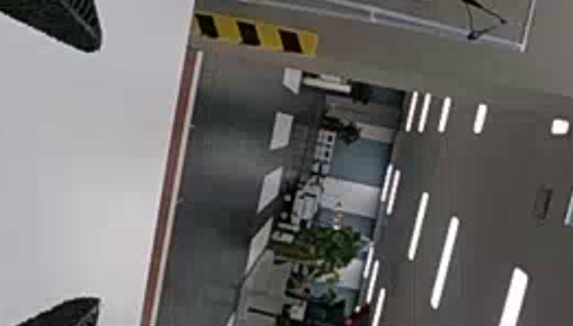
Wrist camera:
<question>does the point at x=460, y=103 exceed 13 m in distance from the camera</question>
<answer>no</answer>
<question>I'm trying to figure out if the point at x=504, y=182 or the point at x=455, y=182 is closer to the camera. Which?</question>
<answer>the point at x=504, y=182</answer>
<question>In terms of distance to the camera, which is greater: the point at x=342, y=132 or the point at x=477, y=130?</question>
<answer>the point at x=342, y=132</answer>
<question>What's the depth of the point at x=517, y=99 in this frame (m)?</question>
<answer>2.21 m</answer>
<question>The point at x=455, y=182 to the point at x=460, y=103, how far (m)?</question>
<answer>1.45 m</answer>
